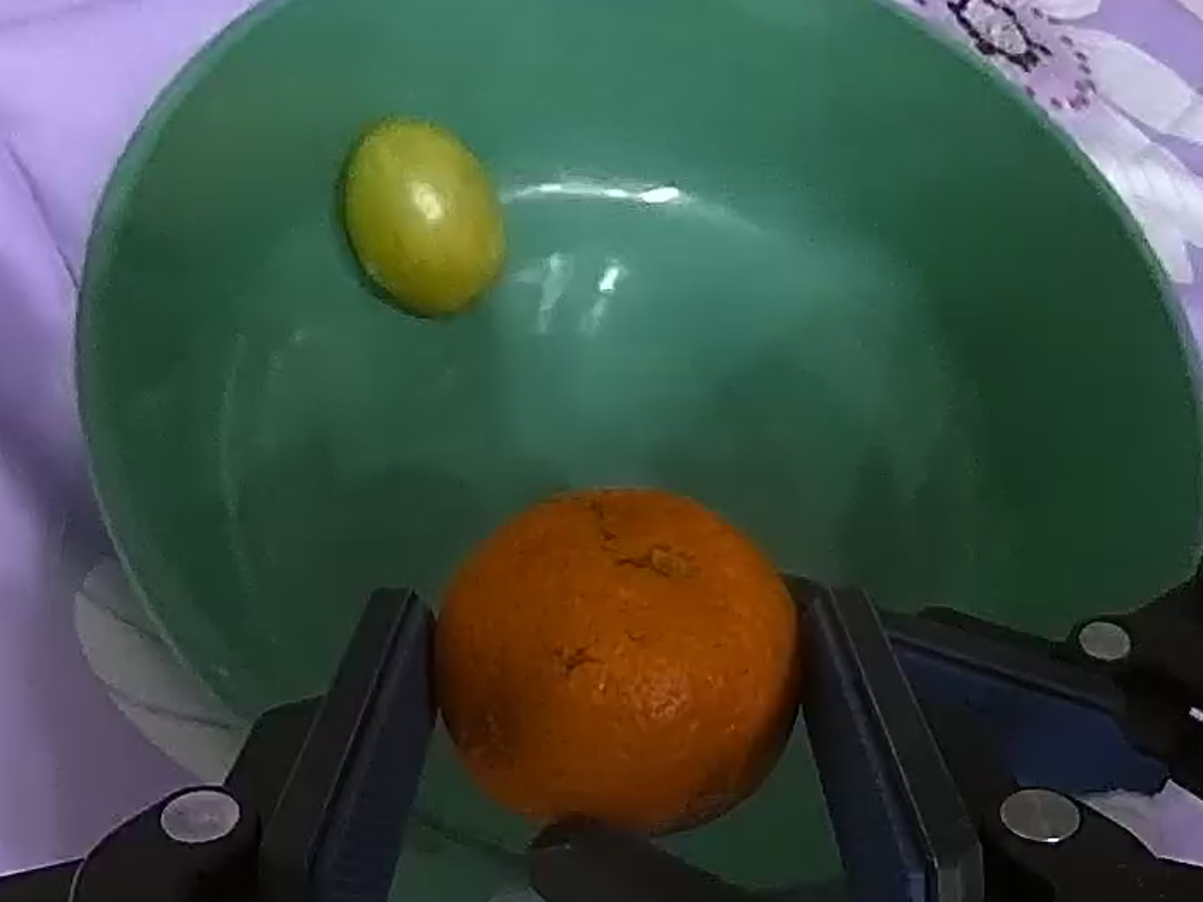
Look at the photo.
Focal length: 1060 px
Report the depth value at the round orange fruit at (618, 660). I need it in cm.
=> Approximately 10.1 cm.
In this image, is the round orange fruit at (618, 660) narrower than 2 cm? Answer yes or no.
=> no
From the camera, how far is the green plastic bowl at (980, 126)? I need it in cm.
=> It's roughly 22.9 cm from the lens.
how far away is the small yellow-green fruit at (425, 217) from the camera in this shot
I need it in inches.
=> It's about 8.8 in away.
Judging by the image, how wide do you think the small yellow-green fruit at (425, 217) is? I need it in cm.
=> Around 3.4 cm, I'd say.
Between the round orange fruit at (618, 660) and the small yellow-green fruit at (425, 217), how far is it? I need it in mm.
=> Around 142 mm.
